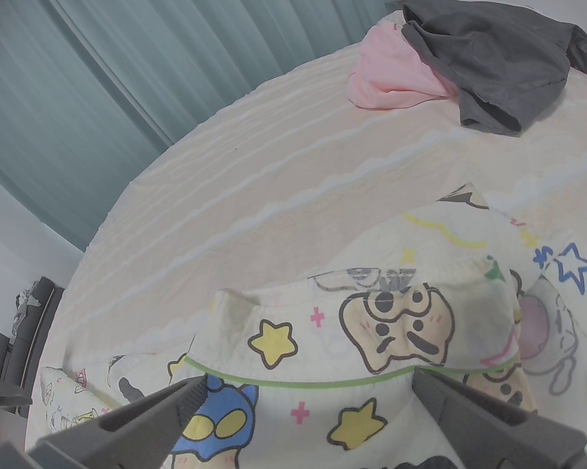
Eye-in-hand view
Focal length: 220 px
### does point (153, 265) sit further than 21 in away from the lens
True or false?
False

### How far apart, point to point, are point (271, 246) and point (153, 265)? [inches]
Roughly 6.9 in

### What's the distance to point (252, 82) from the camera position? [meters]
Roughly 1.142 m

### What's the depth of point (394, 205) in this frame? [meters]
Roughly 0.125 m

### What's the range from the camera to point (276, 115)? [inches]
Roughly 15.1 in

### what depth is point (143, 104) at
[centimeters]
Roughly 109.7 cm

